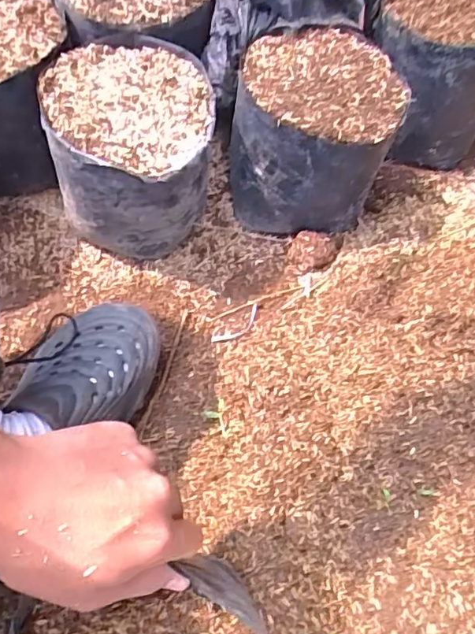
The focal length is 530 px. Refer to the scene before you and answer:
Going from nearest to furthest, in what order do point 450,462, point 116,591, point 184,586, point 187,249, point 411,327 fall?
point 116,591
point 184,586
point 450,462
point 411,327
point 187,249

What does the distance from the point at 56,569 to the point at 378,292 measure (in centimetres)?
40.1

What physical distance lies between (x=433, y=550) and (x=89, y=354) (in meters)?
0.356

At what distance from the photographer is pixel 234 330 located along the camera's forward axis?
0.570 meters

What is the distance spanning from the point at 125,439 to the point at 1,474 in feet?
0.232

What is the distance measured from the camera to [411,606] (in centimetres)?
45.9

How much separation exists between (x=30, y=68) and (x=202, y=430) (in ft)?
1.247

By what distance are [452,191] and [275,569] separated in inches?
19.07

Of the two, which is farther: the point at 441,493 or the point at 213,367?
the point at 213,367

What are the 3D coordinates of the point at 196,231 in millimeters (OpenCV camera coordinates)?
(-48, -99, 622)

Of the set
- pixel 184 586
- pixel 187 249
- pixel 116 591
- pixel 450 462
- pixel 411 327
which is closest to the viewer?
pixel 116 591

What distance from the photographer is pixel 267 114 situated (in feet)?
1.659

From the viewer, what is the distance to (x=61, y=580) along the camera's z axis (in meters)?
0.257

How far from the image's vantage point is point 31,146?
54.9cm

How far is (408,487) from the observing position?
487mm

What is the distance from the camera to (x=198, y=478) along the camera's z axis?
1.572ft

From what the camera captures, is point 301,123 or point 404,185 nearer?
point 301,123

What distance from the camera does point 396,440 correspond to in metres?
0.470

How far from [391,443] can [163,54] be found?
440mm

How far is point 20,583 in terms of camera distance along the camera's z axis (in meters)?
0.254

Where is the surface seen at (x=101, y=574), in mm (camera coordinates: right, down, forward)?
(-68, 128, 262)

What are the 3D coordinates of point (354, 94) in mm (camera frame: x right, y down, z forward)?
(116, -222, 535)

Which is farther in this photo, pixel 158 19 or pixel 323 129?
pixel 158 19
